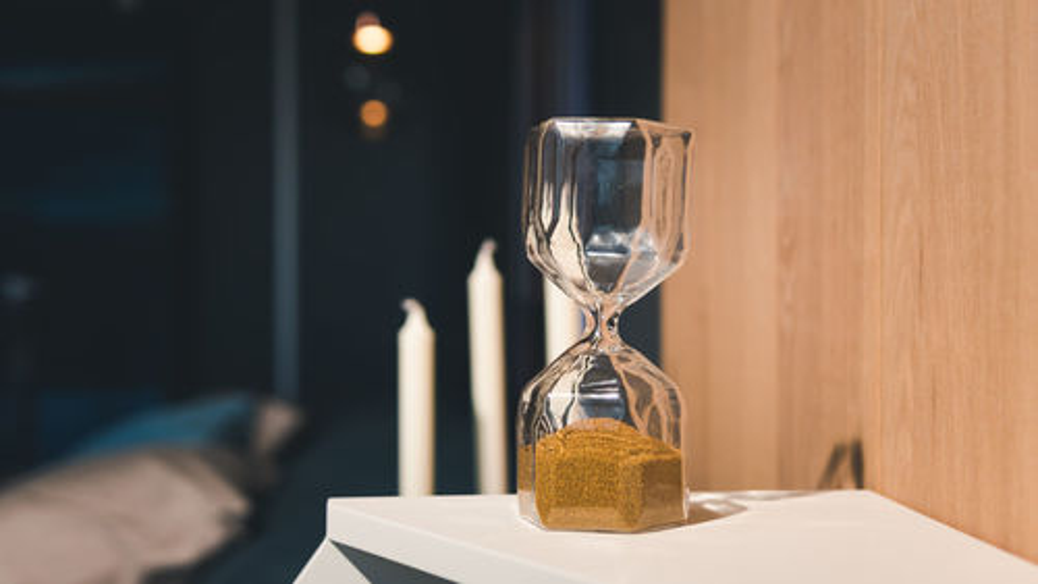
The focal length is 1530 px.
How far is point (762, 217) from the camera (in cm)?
78.6
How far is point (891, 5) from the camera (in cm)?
65.2
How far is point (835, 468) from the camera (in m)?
0.71
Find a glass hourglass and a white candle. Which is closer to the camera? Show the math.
Glass hourglass: at (605, 273), depth ~ 61.8 cm
White candle: at (488, 370), depth ~ 72.3 cm
Comparison: 61.8 < 72.3
Closer to the camera: glass hourglass
